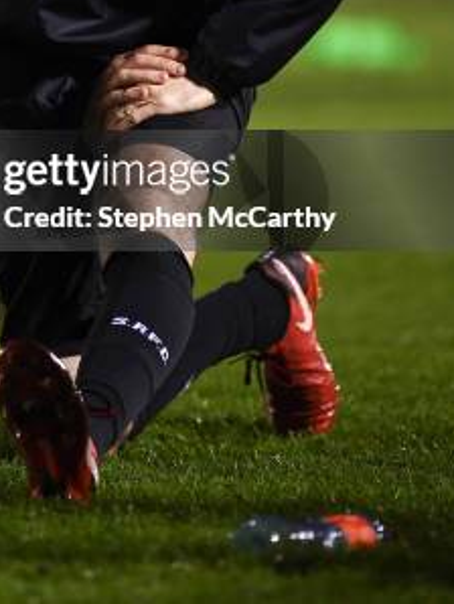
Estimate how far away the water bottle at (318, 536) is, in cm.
710.5
